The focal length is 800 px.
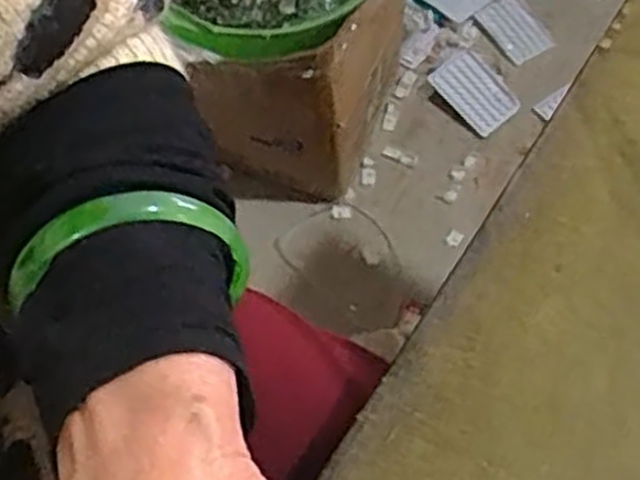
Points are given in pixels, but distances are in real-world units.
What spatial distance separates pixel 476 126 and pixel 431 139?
7.2cm

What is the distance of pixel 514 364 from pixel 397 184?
0.87 m

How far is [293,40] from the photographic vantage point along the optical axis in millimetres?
856

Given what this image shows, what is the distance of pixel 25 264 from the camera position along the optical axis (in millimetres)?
237

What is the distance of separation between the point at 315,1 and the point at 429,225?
0.34 m

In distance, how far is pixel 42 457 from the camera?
0.893 ft

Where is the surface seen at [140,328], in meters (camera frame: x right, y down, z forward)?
(-0.048, 0.024, 0.215)

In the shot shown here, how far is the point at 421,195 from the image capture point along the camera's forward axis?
1.14 metres

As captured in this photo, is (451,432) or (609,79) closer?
(451,432)

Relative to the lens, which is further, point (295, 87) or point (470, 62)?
point (470, 62)

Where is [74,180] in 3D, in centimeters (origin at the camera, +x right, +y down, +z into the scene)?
(-7.5, -1.8, 24.8)

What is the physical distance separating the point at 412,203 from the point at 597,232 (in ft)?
2.70

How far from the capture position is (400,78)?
47.26 inches

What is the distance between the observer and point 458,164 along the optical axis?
1166 millimetres

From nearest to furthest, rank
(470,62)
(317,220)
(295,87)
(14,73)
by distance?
(14,73)
(295,87)
(317,220)
(470,62)

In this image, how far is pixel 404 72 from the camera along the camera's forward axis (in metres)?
1.20

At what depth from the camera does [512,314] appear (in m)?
0.29

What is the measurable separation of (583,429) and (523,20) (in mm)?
1117

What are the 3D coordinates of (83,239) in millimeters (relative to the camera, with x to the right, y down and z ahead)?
(-67, 0, 230)

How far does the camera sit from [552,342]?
11.12 inches

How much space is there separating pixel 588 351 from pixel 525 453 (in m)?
0.05

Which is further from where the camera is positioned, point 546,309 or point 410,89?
point 410,89

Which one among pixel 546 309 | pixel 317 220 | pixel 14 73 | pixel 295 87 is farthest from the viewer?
pixel 317 220
